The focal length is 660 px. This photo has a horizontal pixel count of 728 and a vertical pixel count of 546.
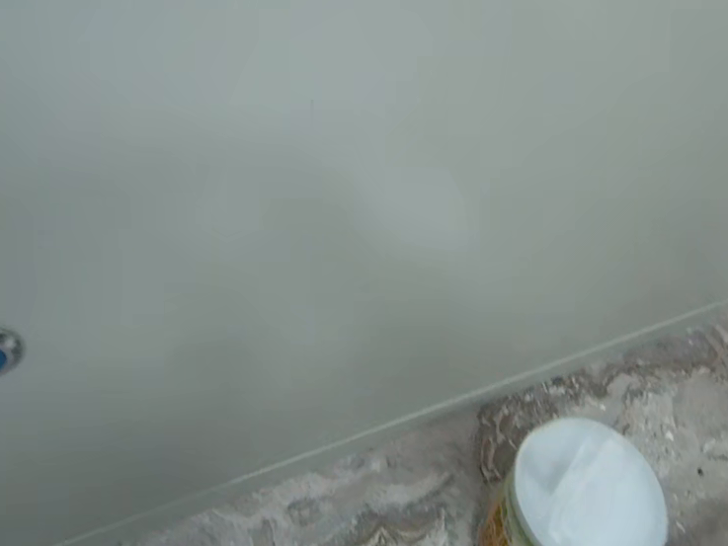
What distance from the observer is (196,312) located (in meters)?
0.27

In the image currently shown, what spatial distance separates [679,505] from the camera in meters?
0.42

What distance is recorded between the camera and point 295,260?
0.27 metres

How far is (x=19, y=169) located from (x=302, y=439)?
22.8 cm

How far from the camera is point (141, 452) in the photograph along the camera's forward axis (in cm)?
32.3

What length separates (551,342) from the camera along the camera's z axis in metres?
0.43

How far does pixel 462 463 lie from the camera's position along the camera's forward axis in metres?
0.42

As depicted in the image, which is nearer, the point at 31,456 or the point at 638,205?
the point at 31,456

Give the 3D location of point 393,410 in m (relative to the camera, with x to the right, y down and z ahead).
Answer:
(0.018, 0.074, 0.401)

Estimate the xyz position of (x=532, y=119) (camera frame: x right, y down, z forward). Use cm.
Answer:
(7.0, -5.9, 26.6)

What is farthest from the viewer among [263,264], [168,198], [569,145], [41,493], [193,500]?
[193,500]

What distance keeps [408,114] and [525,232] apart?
0.374ft

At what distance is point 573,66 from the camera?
0.25 m

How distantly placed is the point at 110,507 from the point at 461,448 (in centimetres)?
20.4

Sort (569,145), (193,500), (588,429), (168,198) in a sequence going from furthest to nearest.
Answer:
(193,500) → (588,429) → (569,145) → (168,198)

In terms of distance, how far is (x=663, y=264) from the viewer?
41.5cm

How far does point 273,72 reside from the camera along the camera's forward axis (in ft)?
0.66

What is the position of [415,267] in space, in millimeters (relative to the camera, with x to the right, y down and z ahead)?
(24, -3, 307)

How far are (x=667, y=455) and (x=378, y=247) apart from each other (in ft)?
0.92

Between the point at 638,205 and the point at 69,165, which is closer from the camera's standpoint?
the point at 69,165

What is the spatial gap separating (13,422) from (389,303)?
0.525 feet

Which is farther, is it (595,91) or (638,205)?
(638,205)

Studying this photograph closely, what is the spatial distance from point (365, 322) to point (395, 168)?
0.09m
